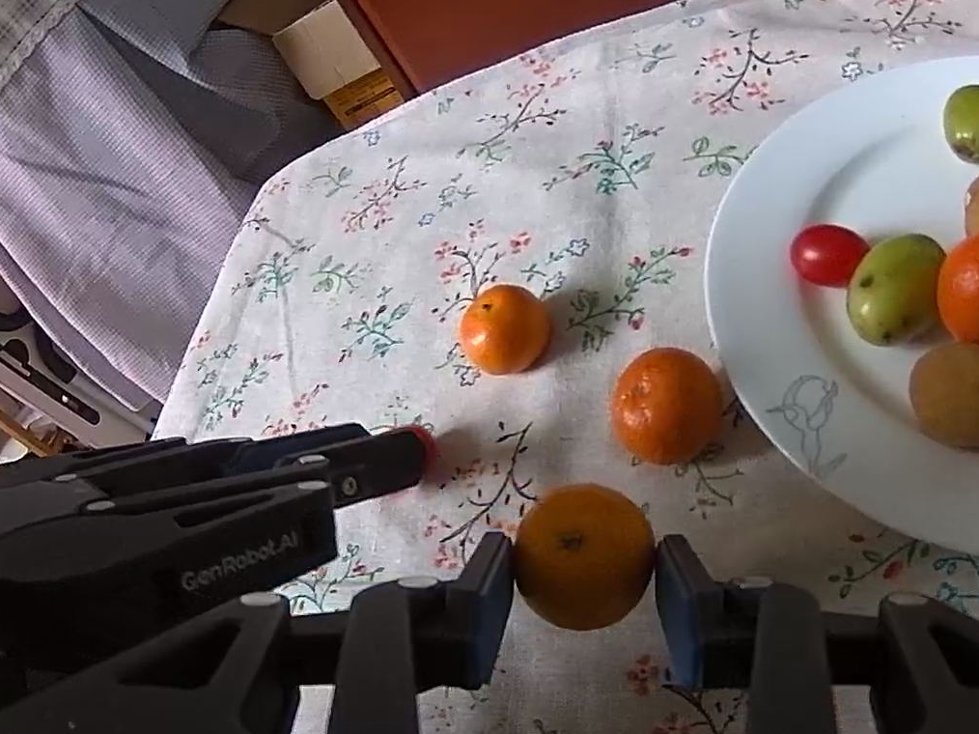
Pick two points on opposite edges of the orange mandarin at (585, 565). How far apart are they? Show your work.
Actual size: about 2.9 cm
Opposite edges: (585, 484), (585, 631)
Size in the image = 631 - 484 = 147 px
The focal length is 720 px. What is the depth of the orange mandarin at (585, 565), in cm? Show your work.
Depth = focal length * actual size / size in the image = 720 * 2.9 / 147 = 14.2 cm
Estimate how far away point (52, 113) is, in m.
0.440
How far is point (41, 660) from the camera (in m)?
0.108
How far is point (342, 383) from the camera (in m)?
0.301
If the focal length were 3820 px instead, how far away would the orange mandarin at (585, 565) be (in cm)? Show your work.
Depth = focal length * actual size / size in the image = 3820 * 2.9 / 147 = 75.4 cm
